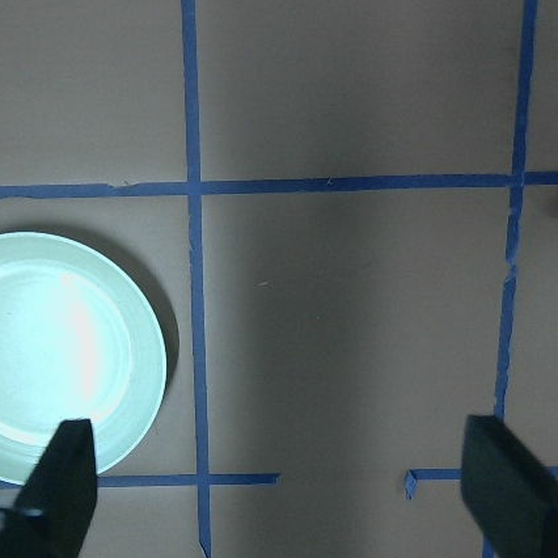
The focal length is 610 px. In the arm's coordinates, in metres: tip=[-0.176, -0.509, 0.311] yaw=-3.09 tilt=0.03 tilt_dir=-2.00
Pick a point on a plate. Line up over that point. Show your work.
Plate: pixel (32, 334)
Going straight down, the gripper lands at: (252, 265)
Error right in the image ≈ -0.170 m
Error up in the image ≈ -0.050 m
Image right, in the arm's axes = (cos(yaw), sin(yaw)) = (cos(-3.09), sin(-3.09)) = (-0.999, -0.052)
Image up, in the arm's axes = (-sin(yaw), cos(yaw)) = (0.052, -0.999)
Move = error right × image right + error up × image up = -0.170 × (-0.999, -0.052) + (-0.050) × (0.052, -0.999) = (0.167, 0.059) m
Target = tip + move = (-0.176, -0.509) + (0.167, 0.059) = (-0.009, -0.450) m
Length of the move = √(0.167² + 0.059²) = 0.177 m
Already lined up (within 0.02 m)? 0.177 ≥ 0.02, so no
